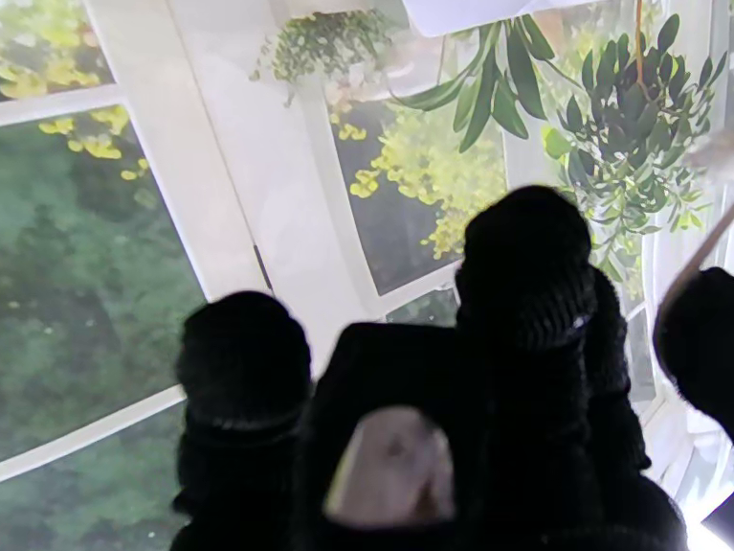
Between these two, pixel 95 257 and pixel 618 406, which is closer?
pixel 618 406

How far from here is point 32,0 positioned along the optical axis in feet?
1.14

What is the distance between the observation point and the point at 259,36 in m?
0.40

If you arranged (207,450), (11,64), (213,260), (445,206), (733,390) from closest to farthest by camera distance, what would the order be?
(733,390) → (207,450) → (11,64) → (213,260) → (445,206)

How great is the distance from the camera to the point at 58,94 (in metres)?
0.36

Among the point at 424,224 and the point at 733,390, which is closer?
the point at 733,390

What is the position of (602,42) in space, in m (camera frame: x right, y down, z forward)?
(0.254, -0.253, 0.530)

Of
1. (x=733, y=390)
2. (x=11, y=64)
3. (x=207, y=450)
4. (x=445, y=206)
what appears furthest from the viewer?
(x=445, y=206)

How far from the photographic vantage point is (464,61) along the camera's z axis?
18.55 inches

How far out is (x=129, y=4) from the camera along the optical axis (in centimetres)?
36.3

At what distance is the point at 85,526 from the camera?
418 millimetres

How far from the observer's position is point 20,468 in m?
0.40

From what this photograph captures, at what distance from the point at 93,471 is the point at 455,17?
45.3 cm

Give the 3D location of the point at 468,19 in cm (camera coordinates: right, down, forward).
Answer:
(9.0, -22.5, 45.1)

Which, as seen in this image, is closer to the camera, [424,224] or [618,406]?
[618,406]

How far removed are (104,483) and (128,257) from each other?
0.546 feet

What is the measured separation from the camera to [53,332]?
1.295 ft

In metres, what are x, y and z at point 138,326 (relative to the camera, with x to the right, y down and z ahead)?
(-0.161, 0.037, 0.416)

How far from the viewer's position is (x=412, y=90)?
459 millimetres

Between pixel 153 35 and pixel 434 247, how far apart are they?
0.28 meters

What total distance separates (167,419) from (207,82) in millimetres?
252

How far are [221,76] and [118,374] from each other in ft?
0.74

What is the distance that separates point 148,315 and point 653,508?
39.6cm
